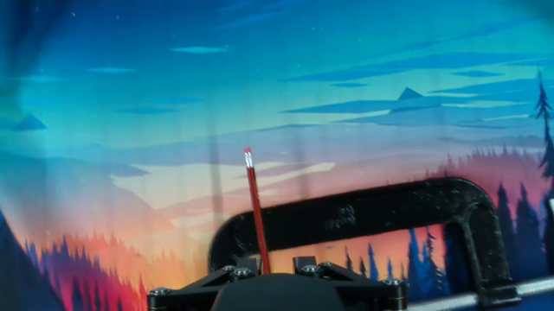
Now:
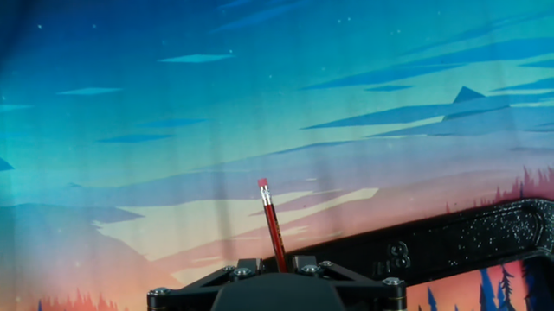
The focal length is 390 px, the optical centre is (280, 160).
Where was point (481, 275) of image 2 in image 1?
[410, 234]
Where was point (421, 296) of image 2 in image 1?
[363, 249]
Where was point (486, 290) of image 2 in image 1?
[413, 247]
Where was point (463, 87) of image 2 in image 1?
[407, 88]
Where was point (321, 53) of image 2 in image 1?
[299, 54]
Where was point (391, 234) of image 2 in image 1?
[342, 198]
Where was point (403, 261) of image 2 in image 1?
[350, 219]
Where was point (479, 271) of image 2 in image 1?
[408, 231]
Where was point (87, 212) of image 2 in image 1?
[105, 167]
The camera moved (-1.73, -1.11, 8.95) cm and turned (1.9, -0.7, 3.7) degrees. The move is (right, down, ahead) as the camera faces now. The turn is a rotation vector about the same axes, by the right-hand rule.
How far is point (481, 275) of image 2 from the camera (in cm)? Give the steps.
Match in image 1: (410, 234)
Lens distortion: small
With the camera's turn undone = (410, 234) rotated by (-1.9, 0.7, -3.7) degrees = (421, 239)
Disparity in x = 421 - 481 = -60 px
Pixels from centre = 421 - 280 = 141 px
Depth = (focal length · move right - pixels from centre · move ahead) / disparity = (390 · (-1.73) - 141 · 8.95) / (-60) = (-674.7 - 1261.95) / (-60) = -1936.65 / (-60) = 32.3 cm
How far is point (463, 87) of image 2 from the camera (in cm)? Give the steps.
Match in image 1: (407, 88)
Lens distortion: small
With the camera's turn undone = (407, 88) rotated by (-1.9, 0.7, -3.7) degrees = (407, 93)
Disparity in x = 407 - 463 = -56 px
Pixels from centre = 407 - 280 = 127 px
Depth = (focal length · move right - pixels from centre · move ahead) / disparity = (390 · (-1.73) - 127 · 8.95) / (-56) = (-674.7 - 1136.65) / (-56) = -1811.35 / (-56) = 32.3 cm
